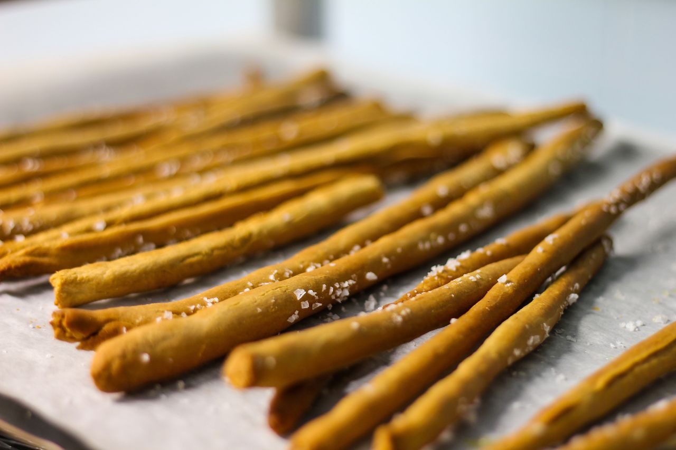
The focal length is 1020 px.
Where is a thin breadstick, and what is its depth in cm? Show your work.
Location: (330, 279)
Opposite edges: (99, 384), (598, 129)
Span in the image = √((598 - 99)² + (384 - 129)²) = 560 px
Real span ≈ 17.0 cm
Distance = focal length · real span / span in the image = 1020 · 17.0 / 560 = 31.0 cm
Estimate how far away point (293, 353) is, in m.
0.26
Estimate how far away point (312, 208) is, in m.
0.36
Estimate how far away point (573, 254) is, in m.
0.33
